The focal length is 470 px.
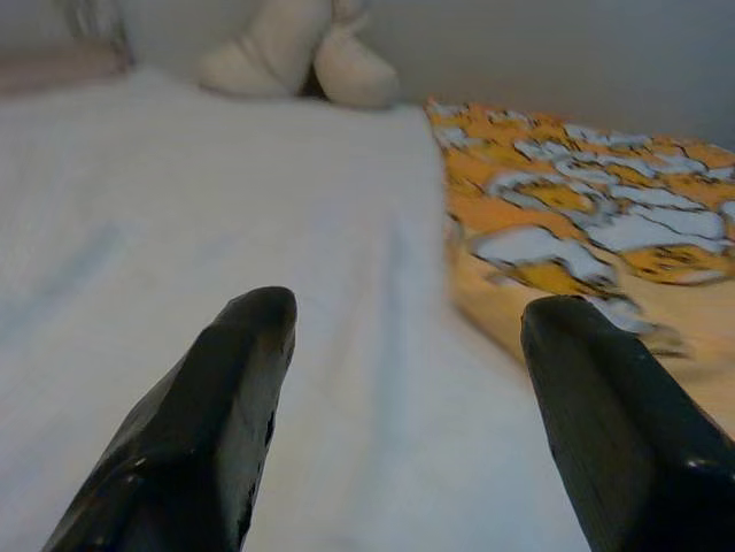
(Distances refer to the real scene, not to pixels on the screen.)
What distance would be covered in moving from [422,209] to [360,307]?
0.782ft

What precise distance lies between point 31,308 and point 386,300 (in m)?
0.263

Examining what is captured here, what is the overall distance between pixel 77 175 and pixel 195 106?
0.424 m

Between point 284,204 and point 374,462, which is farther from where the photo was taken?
point 284,204

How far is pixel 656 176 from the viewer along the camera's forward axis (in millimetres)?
843

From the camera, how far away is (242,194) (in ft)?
1.855

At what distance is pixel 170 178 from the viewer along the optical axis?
1.912ft

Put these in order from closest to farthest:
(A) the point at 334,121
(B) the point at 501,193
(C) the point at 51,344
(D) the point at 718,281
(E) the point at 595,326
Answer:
(E) the point at 595,326 → (C) the point at 51,344 → (D) the point at 718,281 → (B) the point at 501,193 → (A) the point at 334,121

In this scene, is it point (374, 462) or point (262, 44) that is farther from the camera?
point (262, 44)

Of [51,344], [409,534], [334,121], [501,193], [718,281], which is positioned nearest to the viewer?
[409,534]

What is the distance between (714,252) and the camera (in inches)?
20.72

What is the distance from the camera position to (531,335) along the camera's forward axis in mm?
102

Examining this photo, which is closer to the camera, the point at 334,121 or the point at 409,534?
the point at 409,534

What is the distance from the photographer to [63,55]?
1005 millimetres

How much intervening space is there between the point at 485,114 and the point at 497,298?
89.6 cm

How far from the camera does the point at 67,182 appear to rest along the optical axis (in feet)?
1.763

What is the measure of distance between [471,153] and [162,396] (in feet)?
2.709

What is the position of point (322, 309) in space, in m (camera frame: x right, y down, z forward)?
(-0.037, 0.026, 0.371)

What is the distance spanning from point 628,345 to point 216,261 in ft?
1.280

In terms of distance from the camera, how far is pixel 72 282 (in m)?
0.368

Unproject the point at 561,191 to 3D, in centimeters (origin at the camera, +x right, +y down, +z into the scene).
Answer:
(28.2, -12.5, 68.1)

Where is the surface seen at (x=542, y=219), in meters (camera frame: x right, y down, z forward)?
(0.211, -0.070, 0.564)

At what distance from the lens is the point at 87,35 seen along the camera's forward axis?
1079 mm
